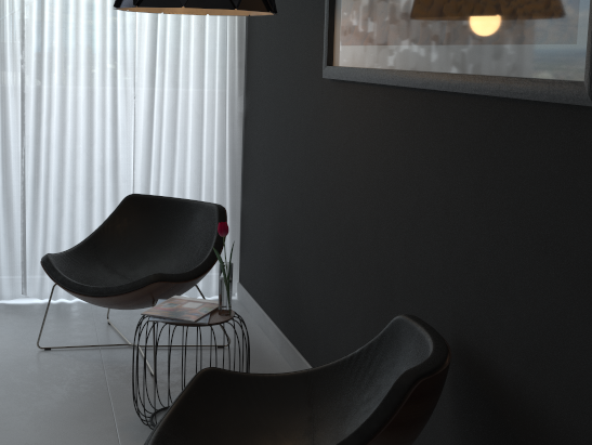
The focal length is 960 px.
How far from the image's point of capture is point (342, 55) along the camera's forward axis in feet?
12.1

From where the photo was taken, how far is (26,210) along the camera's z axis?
5.23 m

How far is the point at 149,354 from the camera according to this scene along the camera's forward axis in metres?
4.51

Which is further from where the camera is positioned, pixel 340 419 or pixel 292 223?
pixel 292 223

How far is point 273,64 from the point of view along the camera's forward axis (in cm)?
477

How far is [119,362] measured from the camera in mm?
4379

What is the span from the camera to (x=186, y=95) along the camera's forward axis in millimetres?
5320

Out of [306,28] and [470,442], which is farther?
[306,28]

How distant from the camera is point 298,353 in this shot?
4327 millimetres

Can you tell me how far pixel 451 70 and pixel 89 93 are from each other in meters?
2.90

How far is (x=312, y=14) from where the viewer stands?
4.09 m

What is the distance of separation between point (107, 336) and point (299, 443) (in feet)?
7.20

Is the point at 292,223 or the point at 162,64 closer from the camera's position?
the point at 292,223

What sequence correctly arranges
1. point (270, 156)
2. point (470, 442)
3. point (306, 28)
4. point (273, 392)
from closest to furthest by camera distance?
point (470, 442) < point (273, 392) < point (306, 28) < point (270, 156)

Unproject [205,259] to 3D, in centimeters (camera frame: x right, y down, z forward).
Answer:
(-42, 17, 442)

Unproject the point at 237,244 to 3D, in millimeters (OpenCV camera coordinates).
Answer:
(-342, 125, 5562)

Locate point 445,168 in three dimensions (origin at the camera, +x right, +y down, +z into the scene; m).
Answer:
(0.43, -0.16, 2.79)

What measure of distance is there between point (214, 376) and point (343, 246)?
962mm

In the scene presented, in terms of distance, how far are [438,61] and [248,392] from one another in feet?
3.76

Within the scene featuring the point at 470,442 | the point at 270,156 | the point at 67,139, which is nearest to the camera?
the point at 470,442

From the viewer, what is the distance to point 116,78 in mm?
5172

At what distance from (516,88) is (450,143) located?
1.53ft

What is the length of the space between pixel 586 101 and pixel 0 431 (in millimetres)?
2494
